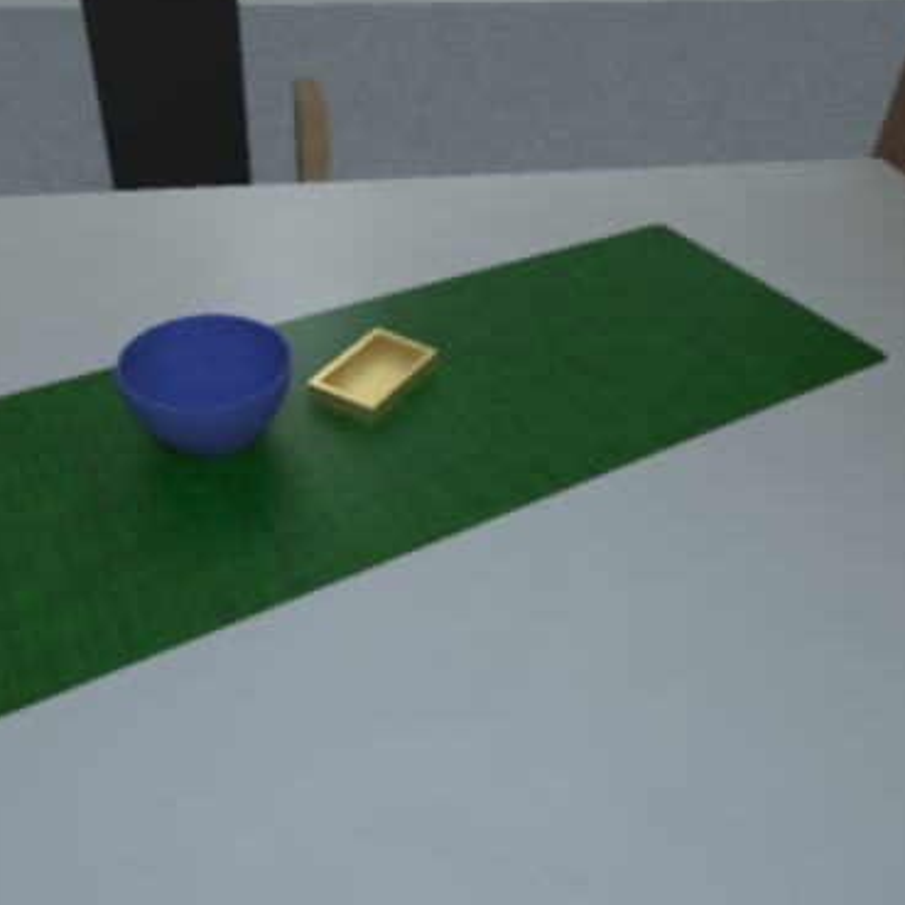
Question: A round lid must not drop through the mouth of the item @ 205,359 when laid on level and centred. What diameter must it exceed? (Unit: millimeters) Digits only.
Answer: 95

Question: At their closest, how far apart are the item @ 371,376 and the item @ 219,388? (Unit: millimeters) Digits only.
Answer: 23

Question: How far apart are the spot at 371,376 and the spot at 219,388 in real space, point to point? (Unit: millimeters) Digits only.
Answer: 98

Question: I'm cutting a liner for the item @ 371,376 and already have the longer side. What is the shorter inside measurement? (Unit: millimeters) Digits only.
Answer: 41

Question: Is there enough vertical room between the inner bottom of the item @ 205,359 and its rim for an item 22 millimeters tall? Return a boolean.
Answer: true

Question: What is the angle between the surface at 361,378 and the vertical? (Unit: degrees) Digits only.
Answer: 89

